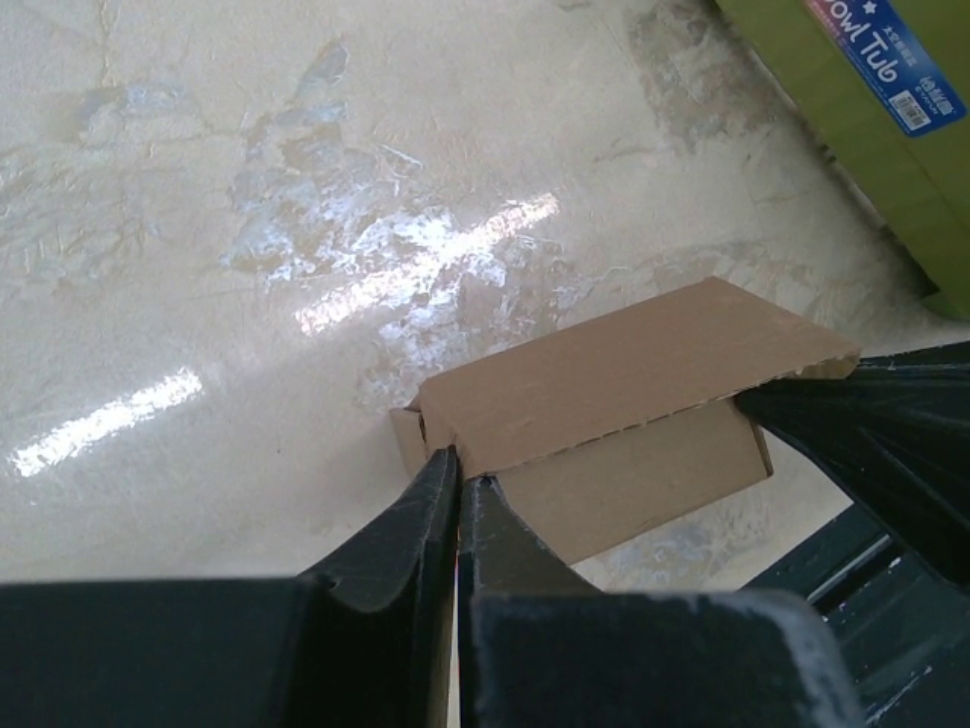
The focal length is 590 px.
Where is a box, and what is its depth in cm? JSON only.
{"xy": [608, 428], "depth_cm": 14.0}
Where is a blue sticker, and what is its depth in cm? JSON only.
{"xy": [867, 29], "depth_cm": 24.5}
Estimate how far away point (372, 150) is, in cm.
27.4
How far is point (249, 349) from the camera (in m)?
0.258
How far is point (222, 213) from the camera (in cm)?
25.7
